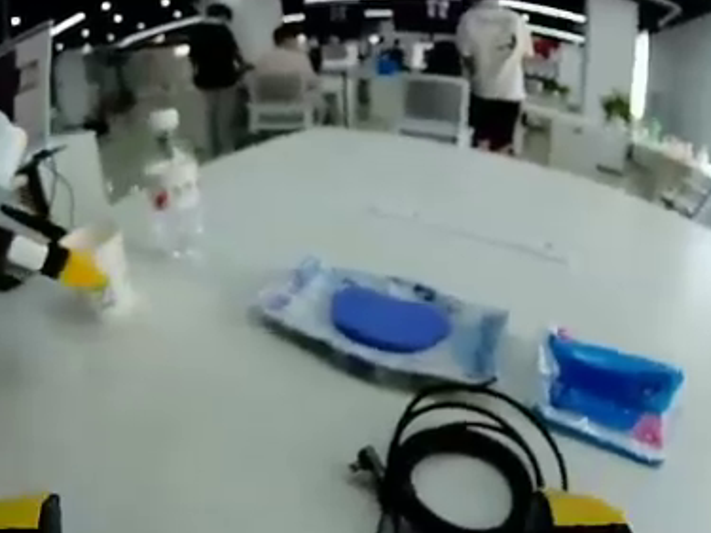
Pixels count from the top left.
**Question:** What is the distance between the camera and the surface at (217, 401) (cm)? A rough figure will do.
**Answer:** Roughly 26 cm from the viewpoint.

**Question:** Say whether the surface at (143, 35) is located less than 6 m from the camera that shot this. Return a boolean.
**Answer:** True

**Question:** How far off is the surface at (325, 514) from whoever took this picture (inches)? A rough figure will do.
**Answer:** Around 8 in.

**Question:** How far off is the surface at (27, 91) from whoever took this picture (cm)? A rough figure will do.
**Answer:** 50 cm from the camera.

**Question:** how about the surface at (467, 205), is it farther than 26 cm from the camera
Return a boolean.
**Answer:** True

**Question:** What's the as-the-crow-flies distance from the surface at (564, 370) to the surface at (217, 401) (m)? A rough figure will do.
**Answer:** They're about 0.26 m apart.

